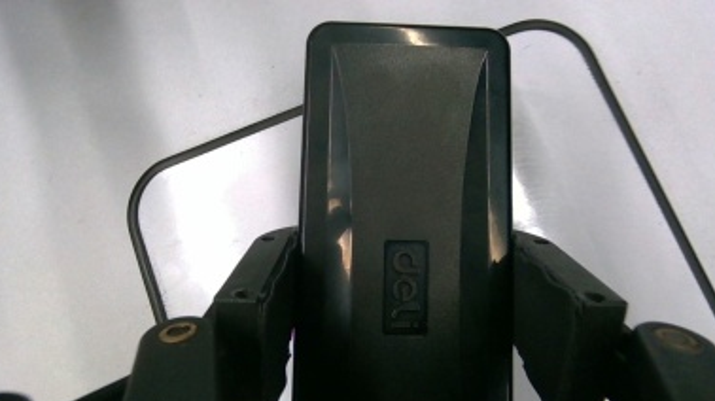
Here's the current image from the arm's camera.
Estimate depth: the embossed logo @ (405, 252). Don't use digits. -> seventy-nine millimetres
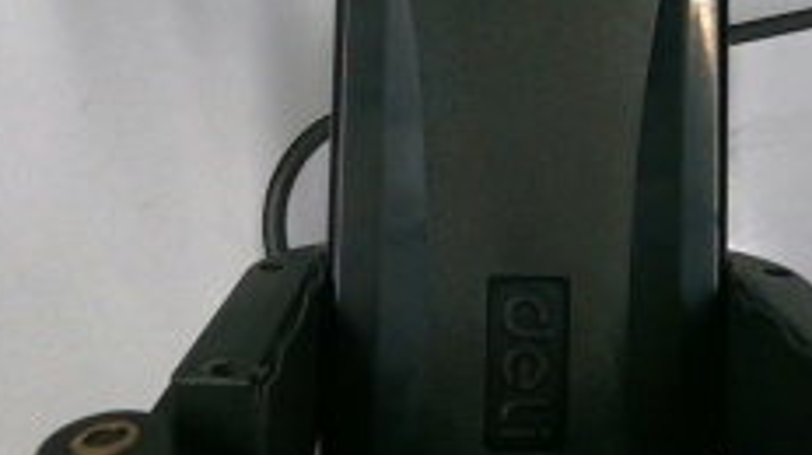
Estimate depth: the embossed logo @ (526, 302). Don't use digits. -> seventy-nine millimetres
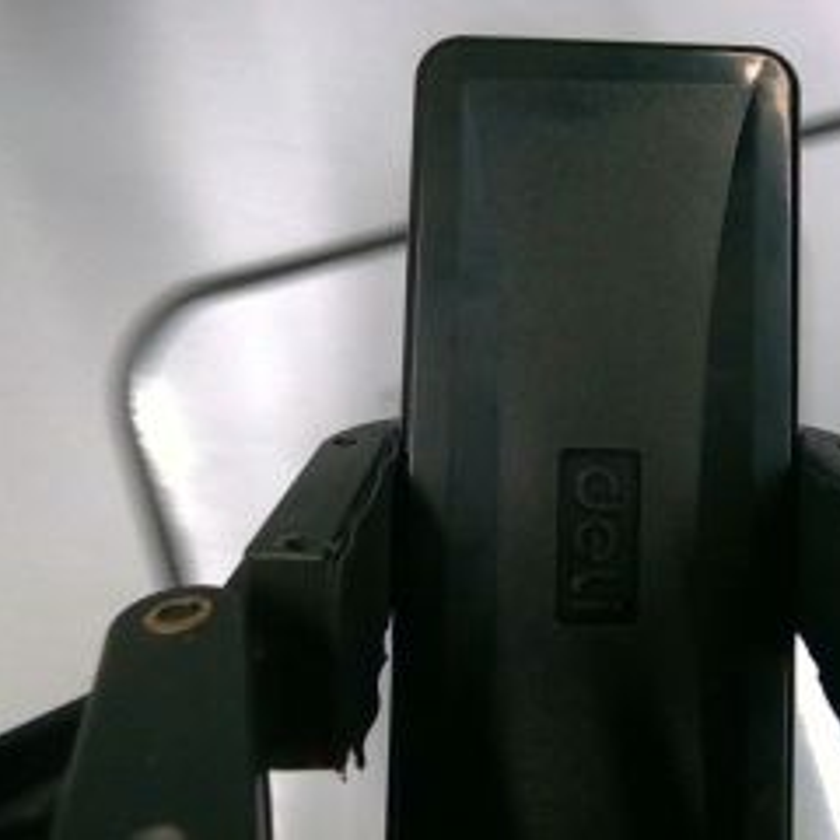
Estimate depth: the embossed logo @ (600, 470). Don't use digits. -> eighty millimetres
